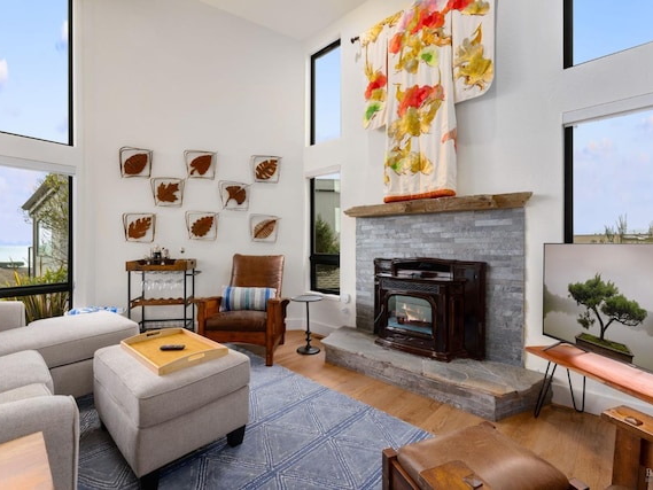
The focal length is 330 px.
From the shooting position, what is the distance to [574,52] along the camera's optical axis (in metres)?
2.47

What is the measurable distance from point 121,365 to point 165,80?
11.1 feet

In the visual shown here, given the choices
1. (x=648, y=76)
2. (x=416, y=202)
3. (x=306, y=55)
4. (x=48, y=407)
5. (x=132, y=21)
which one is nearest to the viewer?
(x=48, y=407)

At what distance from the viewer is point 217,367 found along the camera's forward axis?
5.86 ft

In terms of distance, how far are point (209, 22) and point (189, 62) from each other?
579 mm

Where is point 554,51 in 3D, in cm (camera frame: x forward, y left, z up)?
(249, -168, 143)

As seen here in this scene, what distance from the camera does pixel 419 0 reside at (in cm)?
314

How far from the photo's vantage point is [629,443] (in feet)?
4.34

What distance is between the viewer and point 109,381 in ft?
5.75

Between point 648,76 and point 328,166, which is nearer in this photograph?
point 648,76

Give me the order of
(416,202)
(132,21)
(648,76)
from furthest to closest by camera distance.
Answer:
(132,21), (416,202), (648,76)

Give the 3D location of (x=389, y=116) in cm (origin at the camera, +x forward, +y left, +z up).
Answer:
(334, -63, 129)

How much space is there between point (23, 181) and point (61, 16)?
69.5 inches

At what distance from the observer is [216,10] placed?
13.4ft

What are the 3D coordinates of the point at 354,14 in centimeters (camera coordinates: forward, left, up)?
(388, -32, 269)

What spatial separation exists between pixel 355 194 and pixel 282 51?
2281 millimetres

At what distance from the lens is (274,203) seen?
4.38m

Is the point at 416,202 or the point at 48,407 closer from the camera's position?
the point at 48,407

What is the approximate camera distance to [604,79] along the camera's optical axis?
2275mm

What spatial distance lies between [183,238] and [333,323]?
6.79 feet

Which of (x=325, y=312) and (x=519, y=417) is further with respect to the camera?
(x=325, y=312)

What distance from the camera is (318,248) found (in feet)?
14.5

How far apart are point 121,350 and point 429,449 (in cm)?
177
